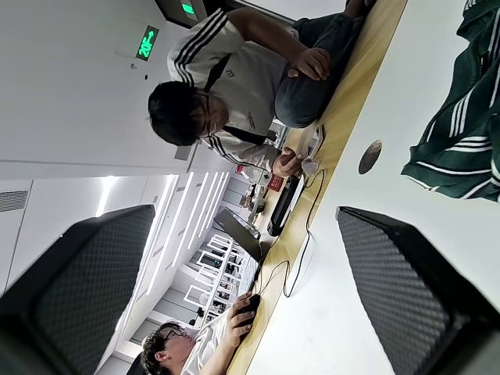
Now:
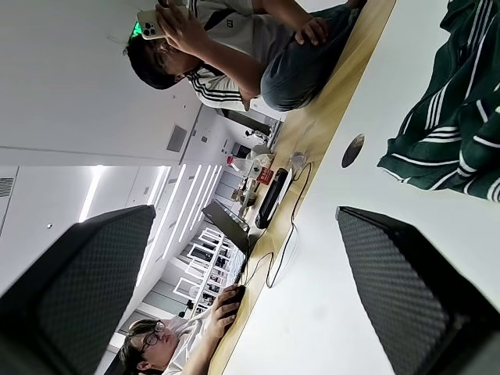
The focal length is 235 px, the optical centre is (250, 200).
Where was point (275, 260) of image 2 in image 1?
[291, 269]
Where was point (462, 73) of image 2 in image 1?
[485, 81]
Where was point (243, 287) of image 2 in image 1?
[258, 295]
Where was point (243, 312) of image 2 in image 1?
[260, 321]
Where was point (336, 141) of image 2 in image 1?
[350, 148]
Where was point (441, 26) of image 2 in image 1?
[458, 33]
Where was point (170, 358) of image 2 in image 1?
[183, 366]
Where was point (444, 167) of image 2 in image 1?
[476, 176]
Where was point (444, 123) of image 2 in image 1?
[472, 133]
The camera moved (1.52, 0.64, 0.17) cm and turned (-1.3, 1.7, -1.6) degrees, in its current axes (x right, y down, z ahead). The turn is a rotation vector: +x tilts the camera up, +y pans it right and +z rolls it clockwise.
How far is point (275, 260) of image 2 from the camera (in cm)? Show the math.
In image 1: (291, 269)
Lens distortion: small
With the camera's turn undone = (291, 269) rotated by (1.3, -1.7, 1.6) degrees = (282, 264)
Disparity in x = 282 - 275 = 7 px, too small to triangulate
Depth ≈ 48.6 cm
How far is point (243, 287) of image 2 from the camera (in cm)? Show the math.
In image 1: (258, 295)
Lens distortion: small
With the camera's turn undone = (258, 295) rotated by (1.3, -1.7, 1.6) degrees = (248, 289)
Disparity in x = 248 - 243 = 5 px, too small to triangulate
Depth ≈ 66.9 cm
